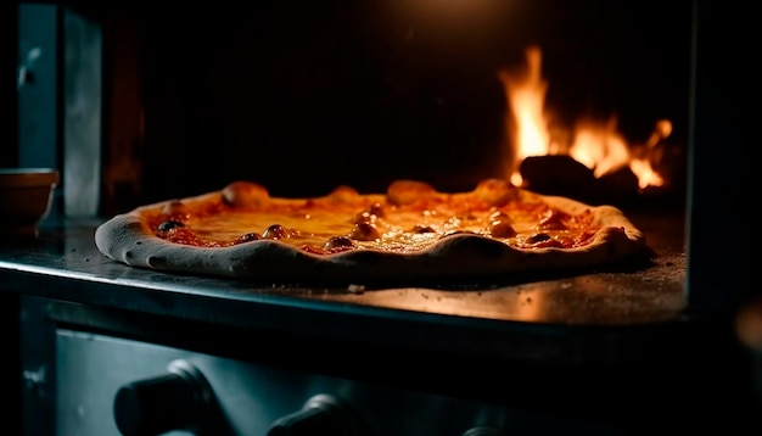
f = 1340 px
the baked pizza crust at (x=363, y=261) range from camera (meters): 0.72
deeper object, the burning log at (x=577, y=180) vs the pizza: burning log
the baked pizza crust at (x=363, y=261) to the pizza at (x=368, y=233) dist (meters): 0.12
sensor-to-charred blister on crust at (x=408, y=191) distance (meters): 1.02
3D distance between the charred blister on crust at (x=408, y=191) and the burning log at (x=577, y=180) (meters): 0.13
